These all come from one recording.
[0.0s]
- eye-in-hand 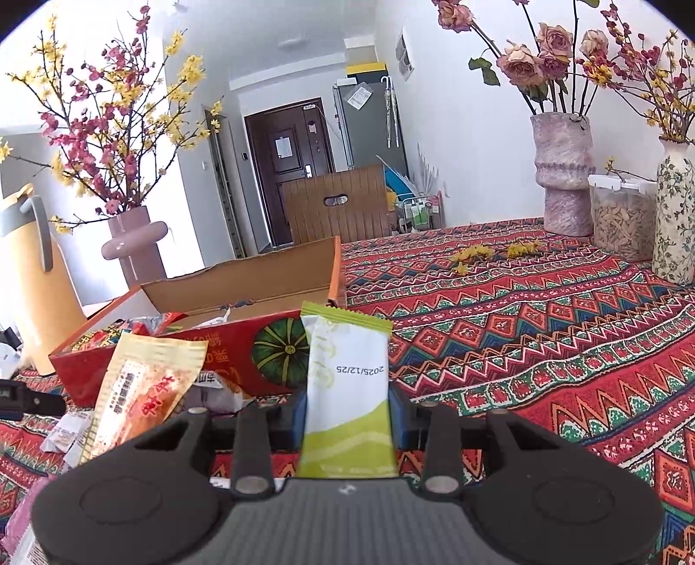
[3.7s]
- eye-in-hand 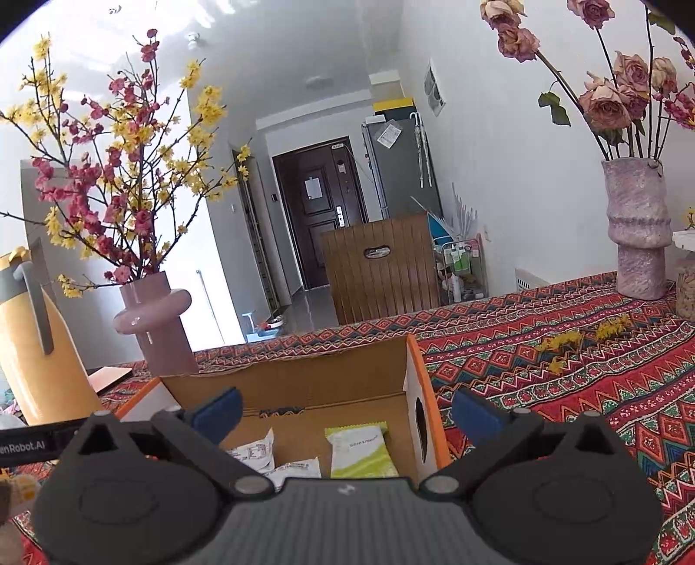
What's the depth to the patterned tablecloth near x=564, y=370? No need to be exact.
29 cm
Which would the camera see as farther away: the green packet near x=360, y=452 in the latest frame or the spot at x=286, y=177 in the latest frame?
the spot at x=286, y=177 in the latest frame
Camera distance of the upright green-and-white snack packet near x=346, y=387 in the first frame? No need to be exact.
11 cm
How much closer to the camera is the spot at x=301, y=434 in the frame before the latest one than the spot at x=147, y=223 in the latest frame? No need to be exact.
31 cm
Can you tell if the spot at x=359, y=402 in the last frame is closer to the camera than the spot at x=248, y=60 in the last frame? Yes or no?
yes
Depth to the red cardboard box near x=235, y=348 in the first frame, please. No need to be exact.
22 cm
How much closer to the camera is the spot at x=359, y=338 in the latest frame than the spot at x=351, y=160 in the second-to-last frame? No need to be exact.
226 cm
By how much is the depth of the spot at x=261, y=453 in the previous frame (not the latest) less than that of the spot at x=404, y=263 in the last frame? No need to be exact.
103 cm
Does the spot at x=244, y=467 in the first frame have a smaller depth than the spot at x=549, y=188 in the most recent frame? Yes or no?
yes
